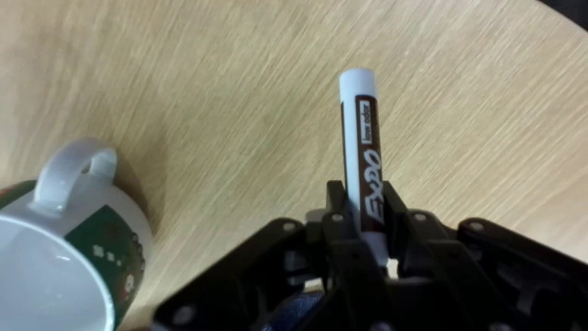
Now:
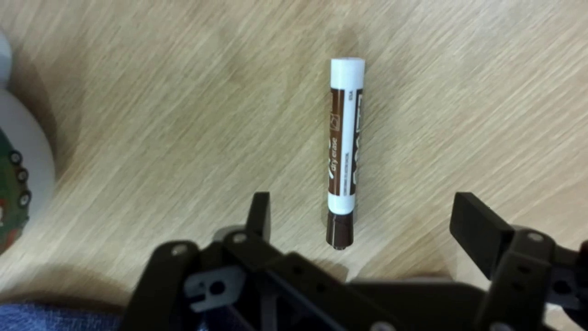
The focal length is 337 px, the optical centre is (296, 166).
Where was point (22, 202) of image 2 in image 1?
[141, 268]
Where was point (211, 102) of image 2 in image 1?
[262, 169]
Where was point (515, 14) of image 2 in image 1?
[489, 73]
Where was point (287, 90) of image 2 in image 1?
[319, 152]
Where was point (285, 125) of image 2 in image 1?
[320, 178]
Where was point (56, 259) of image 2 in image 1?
[153, 301]
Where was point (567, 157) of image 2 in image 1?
[552, 171]
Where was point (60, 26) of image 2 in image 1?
[145, 132]
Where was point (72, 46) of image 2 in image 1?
[155, 144]
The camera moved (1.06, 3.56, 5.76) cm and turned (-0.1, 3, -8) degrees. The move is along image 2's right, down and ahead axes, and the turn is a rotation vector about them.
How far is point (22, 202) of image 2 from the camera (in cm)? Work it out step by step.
Same point in image 1: (141, 268)
Lens distortion: small
Without the rotation = (141, 268) rotated by (0.1, -3, 8) degrees = (106, 246)
Shift in x = 106 − 22 = 84 px
Pixels from centre = 106 − 296 = -190 px
Depth = (focal length × move right − pixels from centre × move ahead) / shift = (337 × 1.06 − (-190) × 5.76) / 84 = (357.22 − (-1094.4)) / 84 = 1451.62 / 84 = 17.3 cm
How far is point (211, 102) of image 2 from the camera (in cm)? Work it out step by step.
Same point in image 1: (262, 169)
Lens distortion: small
Without the rotation = (262, 169) rotated by (0.1, -3, 8) degrees = (244, 162)
Shift in y = 162 − 102 = 60 px
Pixels from centre = 162 − 166 = -4 px
Depth = (focal length × move down − pixels from centre × move ahead) / shift = (337 × 3.56 − (-4) × 5.76) / 60 = (1199.72 − (-23.04)) / 60 = 1222.76 / 60 = 20.4 cm
